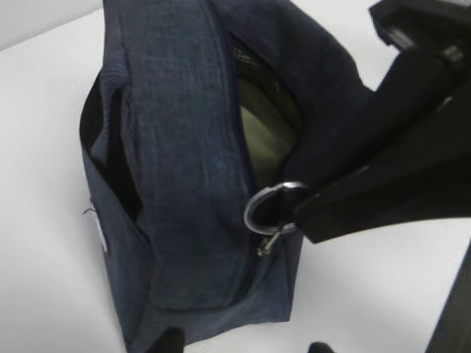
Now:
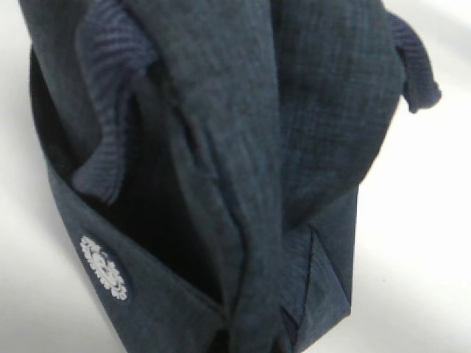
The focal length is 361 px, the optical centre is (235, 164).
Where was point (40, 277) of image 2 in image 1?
[87, 264]
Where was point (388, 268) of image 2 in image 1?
[363, 268]
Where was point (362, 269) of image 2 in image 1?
[340, 268]
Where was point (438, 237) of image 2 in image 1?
[410, 244]
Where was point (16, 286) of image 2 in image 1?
[69, 270]
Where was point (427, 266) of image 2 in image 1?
[399, 268]
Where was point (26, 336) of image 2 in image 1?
[74, 306]
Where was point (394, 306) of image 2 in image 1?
[366, 298]
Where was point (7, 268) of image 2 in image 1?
[64, 257]
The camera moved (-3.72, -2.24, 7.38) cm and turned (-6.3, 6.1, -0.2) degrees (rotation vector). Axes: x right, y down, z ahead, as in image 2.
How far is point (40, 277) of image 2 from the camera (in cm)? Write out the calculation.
Same point in image 1: (87, 264)
Lens distortion: small
With the camera's turn undone = (87, 264) rotated by (6.3, -6.1, 0.2) degrees = (44, 226)
Disparity in y = 226 − 277 = -51 px
Pixels from centre = 226 − 164 = 62 px
Depth = (focal length × move down − pixels from centre × move ahead) ÷ disparity = (361 × (-2.24) − 62 × 7.38) ÷ (-51) = (-808.64 − 457.56) ÷ (-51) = -1266.2 ÷ (-51) = 24.8 cm
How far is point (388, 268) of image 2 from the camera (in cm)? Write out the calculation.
Same point in image 1: (363, 268)
Lens distortion: small
With the camera's turn undone = (363, 268) rotated by (6.3, -6.1, 0.2) degrees = (318, 224)
Disparity in x = 318 − 388 = -70 px
Pixels from centre = 318 − 235 = 83 px
Depth = (focal length × move right − pixels from centre × move ahead) ÷ disparity = (361 × (-3.72) − 83 × 7.38) ÷ (-70) = (-1342.92 − 612.54) ÷ (-70) = -1955.46 ÷ (-70) = 27.9 cm
